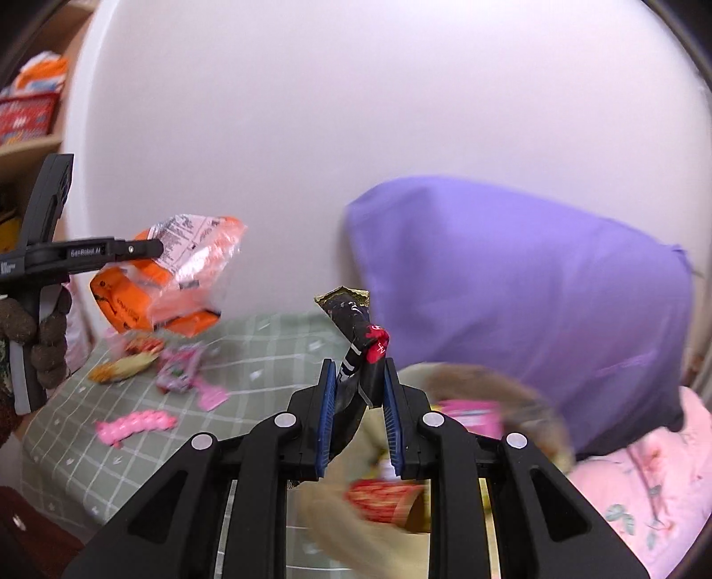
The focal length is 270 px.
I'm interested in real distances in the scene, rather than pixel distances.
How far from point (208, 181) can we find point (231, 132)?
0.089m

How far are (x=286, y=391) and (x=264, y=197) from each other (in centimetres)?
28.9

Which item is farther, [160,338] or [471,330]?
[160,338]

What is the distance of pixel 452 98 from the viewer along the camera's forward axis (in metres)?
0.325

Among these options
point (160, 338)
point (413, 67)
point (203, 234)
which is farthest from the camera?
point (160, 338)

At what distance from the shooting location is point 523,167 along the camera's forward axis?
0.370 meters

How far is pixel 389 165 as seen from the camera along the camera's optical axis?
1.231ft

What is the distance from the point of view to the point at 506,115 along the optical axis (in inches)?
13.00

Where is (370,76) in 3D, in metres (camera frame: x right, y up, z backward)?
(0.021, 0.331, -0.312)

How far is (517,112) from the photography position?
1.071ft

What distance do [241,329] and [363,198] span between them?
0.293m

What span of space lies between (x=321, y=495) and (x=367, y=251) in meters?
0.302

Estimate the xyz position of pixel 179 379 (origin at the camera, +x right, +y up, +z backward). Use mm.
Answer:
(-296, -135, -380)

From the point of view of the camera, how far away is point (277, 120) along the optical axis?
338 mm

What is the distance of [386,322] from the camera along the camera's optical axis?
373mm

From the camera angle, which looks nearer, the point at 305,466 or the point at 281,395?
the point at 305,466

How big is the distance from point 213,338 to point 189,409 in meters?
0.145

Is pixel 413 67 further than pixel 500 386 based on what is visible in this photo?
Yes

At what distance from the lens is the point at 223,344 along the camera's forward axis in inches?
16.86

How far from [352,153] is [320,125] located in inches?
2.55

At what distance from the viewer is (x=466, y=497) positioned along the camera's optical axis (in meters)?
0.045

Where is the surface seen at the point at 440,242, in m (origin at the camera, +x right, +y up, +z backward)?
(0.106, 0.071, -0.331)

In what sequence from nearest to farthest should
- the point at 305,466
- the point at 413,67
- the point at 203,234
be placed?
the point at 305,466, the point at 203,234, the point at 413,67
